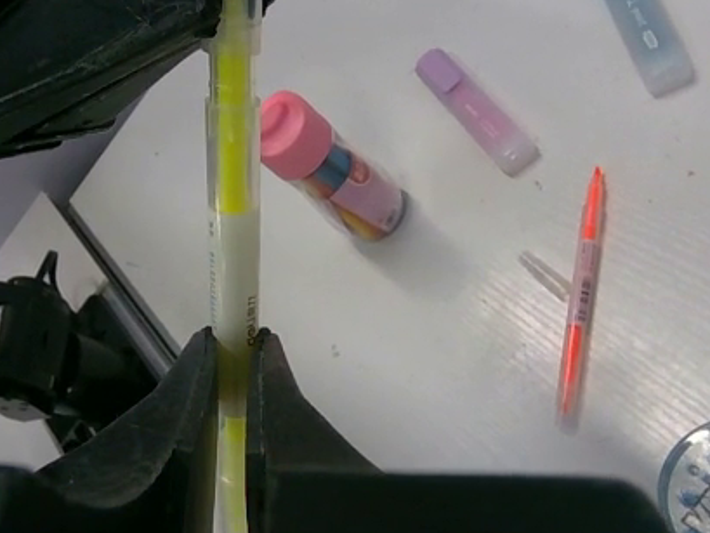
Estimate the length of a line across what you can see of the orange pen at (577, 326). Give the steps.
Real span ≈ 14.3 cm
Edges: (565, 425), (599, 167)
Span in the image = √((599 - 565)² + (425 - 167)²) = 260 px
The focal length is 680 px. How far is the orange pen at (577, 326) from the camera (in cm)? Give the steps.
Distance = focal length · real span / span in the image = 680 · 14.3 / 260 = 37.4 cm
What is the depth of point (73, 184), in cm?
76.7
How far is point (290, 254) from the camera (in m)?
0.499
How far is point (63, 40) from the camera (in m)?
0.128
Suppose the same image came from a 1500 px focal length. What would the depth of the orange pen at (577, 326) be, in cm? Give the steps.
Distance = focal length · real span / span in the image = 1500 · 14.3 / 260 = 82.5 cm
